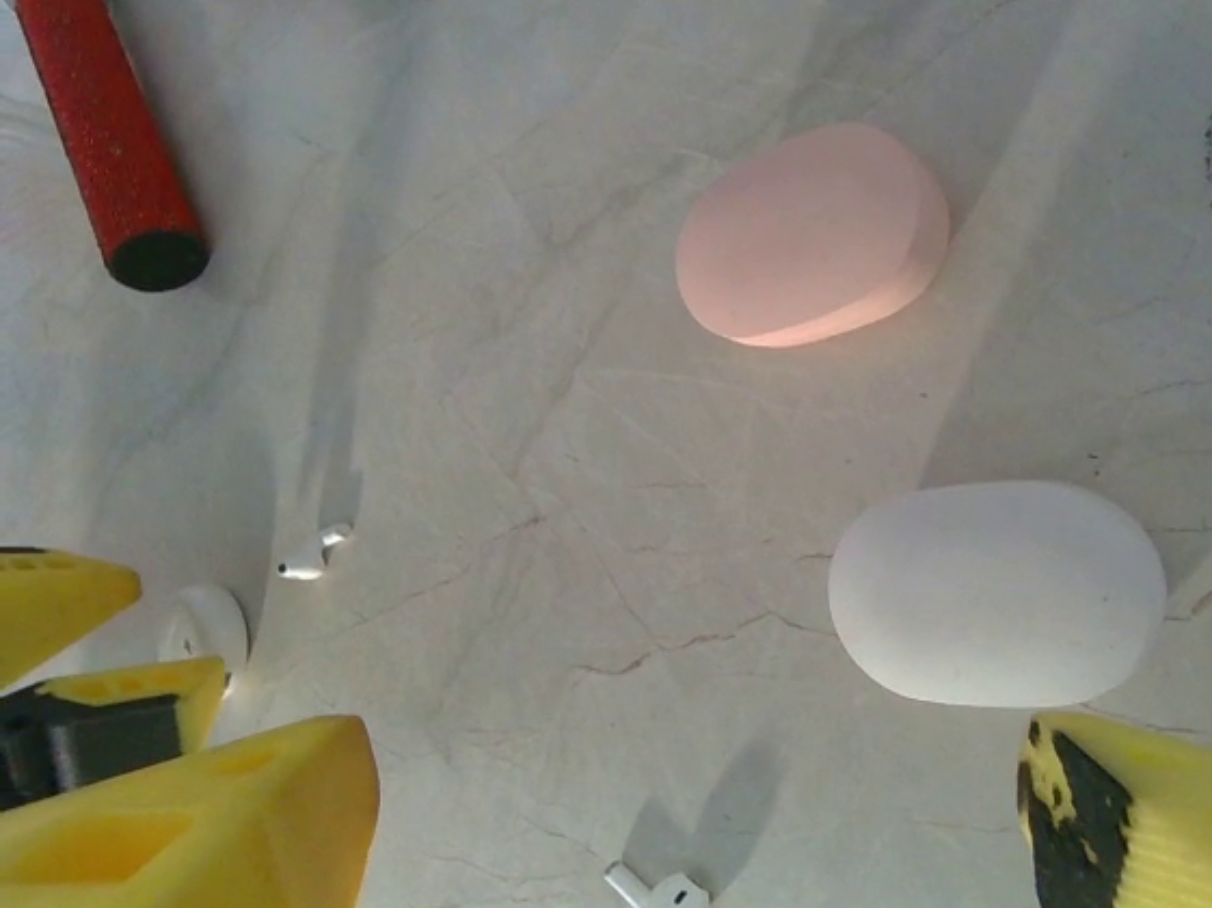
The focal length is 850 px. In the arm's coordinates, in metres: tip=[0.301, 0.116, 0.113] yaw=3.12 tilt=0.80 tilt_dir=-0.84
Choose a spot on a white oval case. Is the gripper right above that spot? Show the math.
White oval case: pixel (999, 591)
Spot straight below the gripper: (938, 659)
Error right in the image ≈ 0.012 m
Error up in the image ≈ 0.013 m
Image right, in the arm's axes = (cos(yaw), sin(yaw)) = (cos(3.12), sin(3.12)) = (-1.000, 0.022)
Image up, in the arm's axes = (-sin(yaw), cos(yaw)) = (-0.022, -1.000)
Move = error right × image right + error up × image up = 0.012 × (-1.000, 0.022) + 0.013 × (-0.022, -1.000) = (-0.012, -0.013) m
Goal = tip + move = (0.301, 0.116) + (-0.012, -0.013) = (0.289, 0.103) m
Distance to move = √((-0.012)² + (-0.013)²) = 0.018 m
Lined up (within 0.02 m)? 0.018 < 0.02, so yes
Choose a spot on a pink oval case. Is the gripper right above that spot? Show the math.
Pink oval case: pixel (815, 236)
Spot straight below the gripper: (938, 659)
Error right in the image ≈ -0.022 m
Error up in the image ≈ 0.084 m
Image right, in the arm's axes = (cos(yaw), sin(yaw)) = (cos(3.12), sin(3.12)) = (-1.000, 0.022)
Image up, in the arm's axes = (-sin(yaw), cos(yaw)) = (-0.022, -1.000)
Move = error right × image right + error up × image up = -0.022 × (-1.000, 0.022) + 0.084 × (-0.022, -1.000) = (0.020, -0.084) m
Goal = tip + move = (0.301, 0.116) + (0.020, -0.084) = (0.321, 0.032) m
Distance to move = √(0.020² + (-0.084)²) = 0.086 m
Lined up (within 0.02 m)? 0.086 ≥ 0.02, so no
